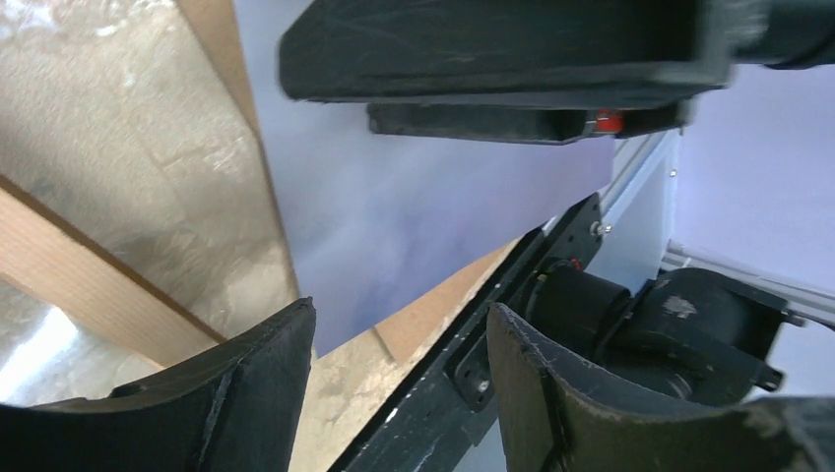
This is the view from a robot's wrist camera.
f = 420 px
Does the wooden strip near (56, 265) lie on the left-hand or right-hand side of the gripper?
left
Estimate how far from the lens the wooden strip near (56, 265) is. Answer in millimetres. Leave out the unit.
105
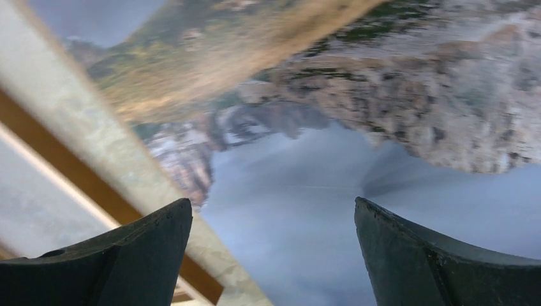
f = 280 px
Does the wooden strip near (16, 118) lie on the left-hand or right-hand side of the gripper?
left
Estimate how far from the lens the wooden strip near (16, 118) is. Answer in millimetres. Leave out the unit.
195
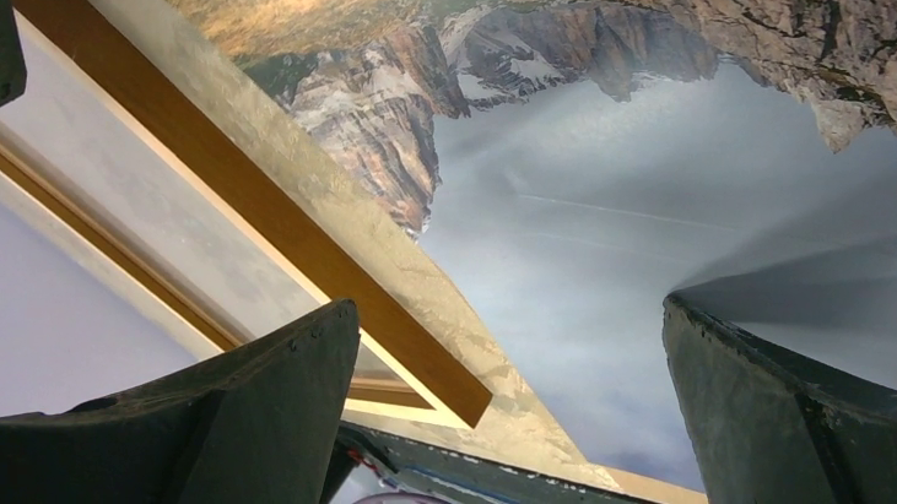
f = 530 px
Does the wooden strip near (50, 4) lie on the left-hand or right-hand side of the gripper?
left
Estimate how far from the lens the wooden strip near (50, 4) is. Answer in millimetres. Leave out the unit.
187
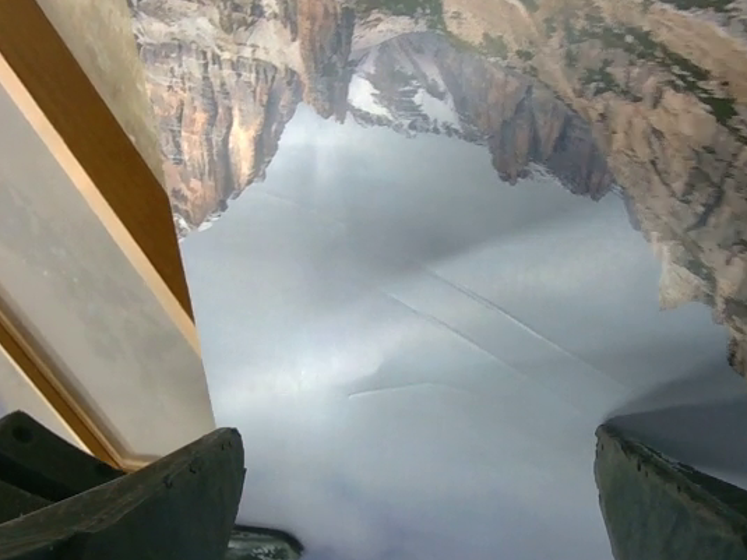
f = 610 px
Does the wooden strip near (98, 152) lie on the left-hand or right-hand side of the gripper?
left
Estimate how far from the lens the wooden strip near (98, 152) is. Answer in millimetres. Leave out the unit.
204
